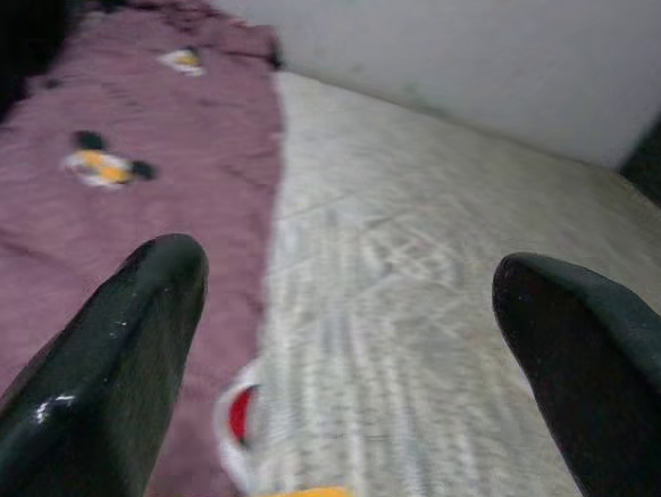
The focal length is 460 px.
Say the depth of the spot at (496, 470). (Unit: mm) 508 millimetres.
Compute the depth of the spot at (384, 462) in camera coordinates. (Unit: mm) 472 millimetres.
Give the depth of the spot at (418, 200) relative to the camera. (Unit: mm) 946 millimetres.
What's the camera's distance to the spot at (441, 388)? (Unit: mm) 574 millimetres.
how far away is the spot at (289, 342) from the camera in this shot
(Unit: mm) 550 millimetres.
From the camera's point of view, is the spot at (494, 240) more than 600 millimetres away? Yes.
Report the depth value at the spot at (286, 112). (Unit: mm) 1074 millimetres.
